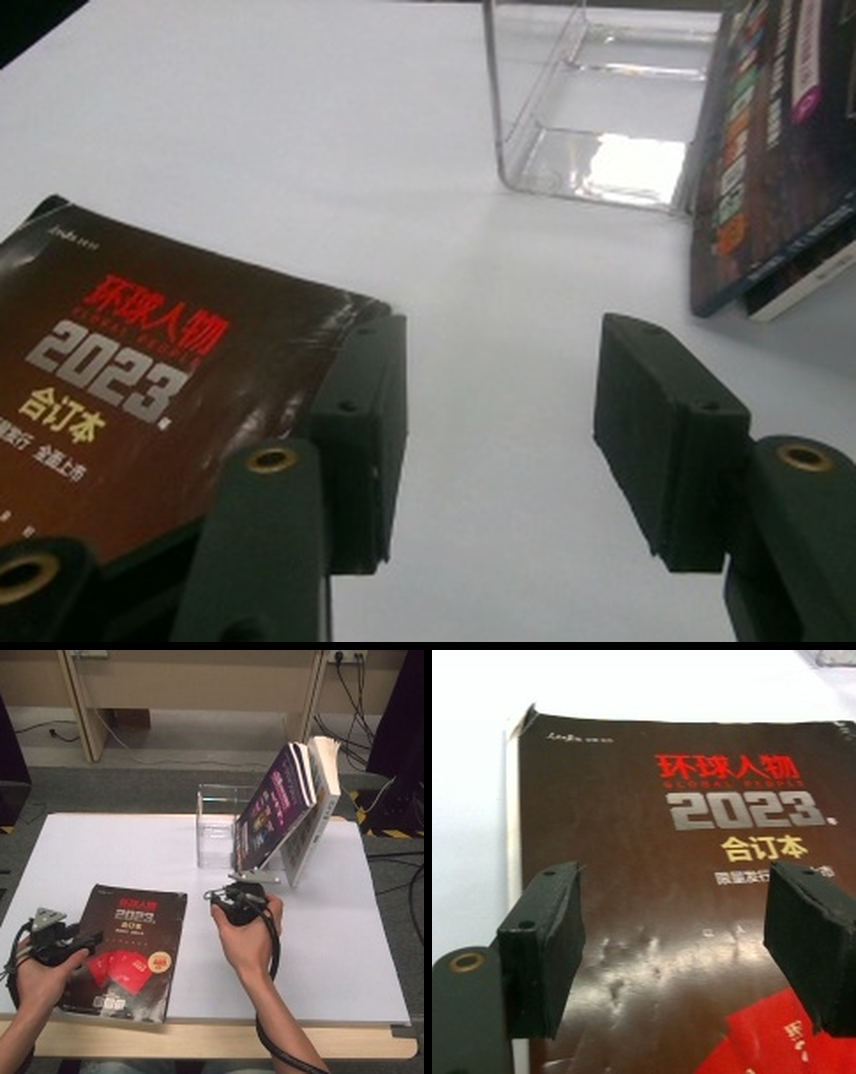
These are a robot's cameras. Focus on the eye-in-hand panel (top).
Query: How far away does pixel (594, 496) sit from the point where this was shot? Roughly is fine.
Result: About 7 inches
Query: Find which of pixel (773, 373) and pixel (167, 98) lies farther from the camera.
Result: Pixel (167, 98)
Query: please estimate depth for pixel (501, 279)
Roughly is fine.
Result: About 9 inches
Query: I'd like the distance from the camera to pixel (824, 98). Roughly is fine.
Result: About 7 inches
Query: How far does pixel (225, 447) lie from the point of view of this shot? Roughly is fine.
Result: About 8 inches
Query: Checking: how far is pixel (140, 517) from my camera right now? Roughly is fine.
Result: About 8 inches
